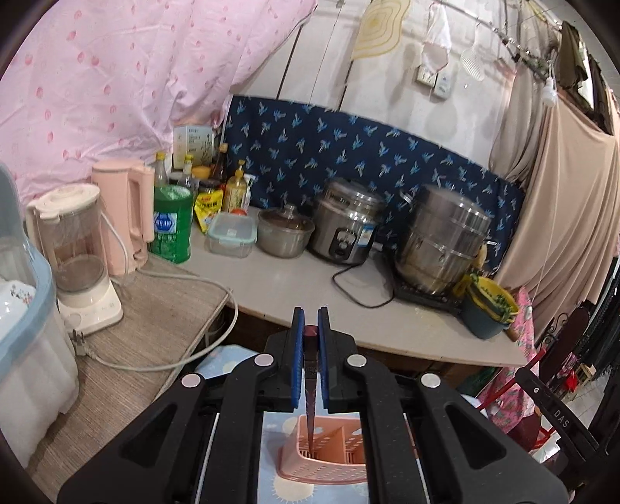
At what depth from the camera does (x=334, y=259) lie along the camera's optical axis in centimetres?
78.8

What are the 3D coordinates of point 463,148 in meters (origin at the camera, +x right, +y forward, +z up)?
(0.739, 0.906, 0.498)

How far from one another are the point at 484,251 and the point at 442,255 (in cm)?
31.1

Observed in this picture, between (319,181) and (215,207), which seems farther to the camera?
(319,181)

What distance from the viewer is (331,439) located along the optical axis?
0.251 m

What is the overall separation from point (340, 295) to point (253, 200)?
0.651 m

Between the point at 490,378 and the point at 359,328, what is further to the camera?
the point at 490,378

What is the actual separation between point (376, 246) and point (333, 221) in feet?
1.326

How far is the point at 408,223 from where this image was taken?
2.418 ft

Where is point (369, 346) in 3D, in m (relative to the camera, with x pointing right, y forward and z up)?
(0.138, 0.520, -0.224)

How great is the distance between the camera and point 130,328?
0.320 metres

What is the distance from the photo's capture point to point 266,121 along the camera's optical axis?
89.0 centimetres

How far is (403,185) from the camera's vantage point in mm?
919

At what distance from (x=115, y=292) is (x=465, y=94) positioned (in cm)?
147.6

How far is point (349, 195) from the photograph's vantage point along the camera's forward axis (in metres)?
0.714

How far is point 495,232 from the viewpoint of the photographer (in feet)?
2.780

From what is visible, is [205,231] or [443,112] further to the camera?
[443,112]

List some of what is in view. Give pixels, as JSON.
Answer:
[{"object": "pink holder", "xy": [329, 461]}, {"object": "chopstick", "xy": [310, 388]}]
